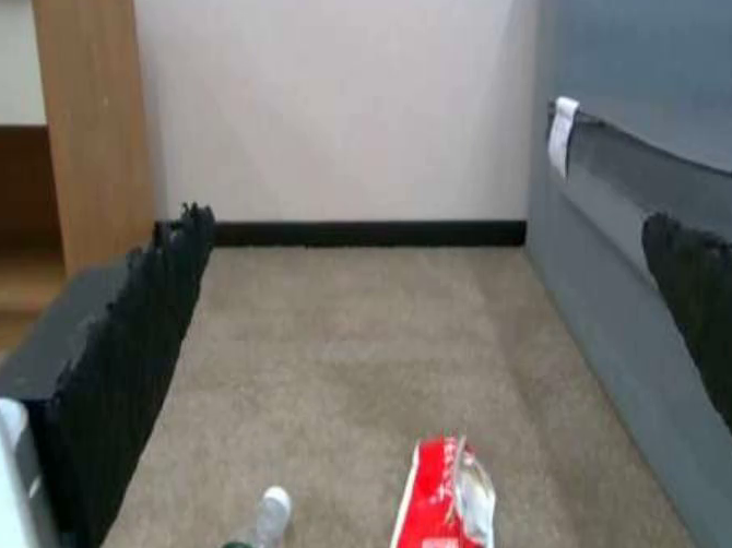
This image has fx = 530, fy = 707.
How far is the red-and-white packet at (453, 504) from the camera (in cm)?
59.1
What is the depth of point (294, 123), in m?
1.186
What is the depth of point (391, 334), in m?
0.917
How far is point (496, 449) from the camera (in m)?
0.686
